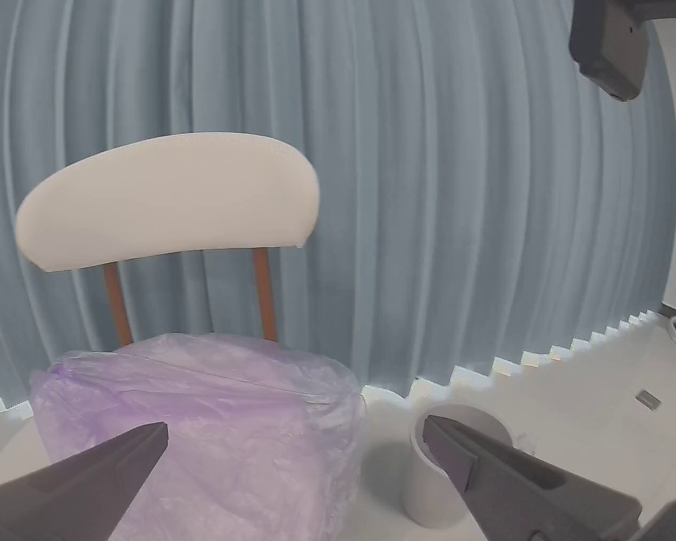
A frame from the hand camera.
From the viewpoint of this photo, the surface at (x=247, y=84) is 55.3 cm away.
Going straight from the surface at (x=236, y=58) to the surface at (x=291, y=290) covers 58.3 cm.
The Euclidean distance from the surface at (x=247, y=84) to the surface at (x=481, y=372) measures 121.5 cm.
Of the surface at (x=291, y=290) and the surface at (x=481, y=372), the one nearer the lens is the surface at (x=291, y=290).
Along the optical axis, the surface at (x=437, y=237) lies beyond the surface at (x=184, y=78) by 37.6 cm.
